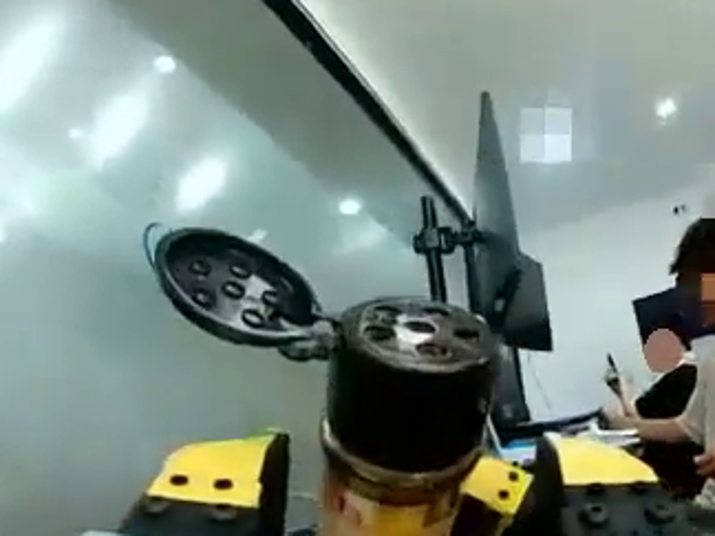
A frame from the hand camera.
(1) Distance, point (517, 181) to point (599, 285)? Use feet. Return JSON.
Solution: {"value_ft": 3.1}
(2) Would point (76, 358) be more than 5 ft from the camera in this shot? Return JSON.
Solution: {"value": false}
(3) Who's closer to the camera, point (517, 181) or point (78, 80)? Return JSON.
Solution: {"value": "point (78, 80)"}
(4) At what distance from the camera does point (599, 285) appear? Use feet. Return JSON.
Solution: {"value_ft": 9.3}
(5) How much depth separates point (630, 47) from point (550, 387)? Use feet. Return JSON.
Solution: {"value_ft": 4.1}
(6) How far away does point (323, 137) sit from the point where this was shot? Use feet. Return JSON.
Solution: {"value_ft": 4.8}
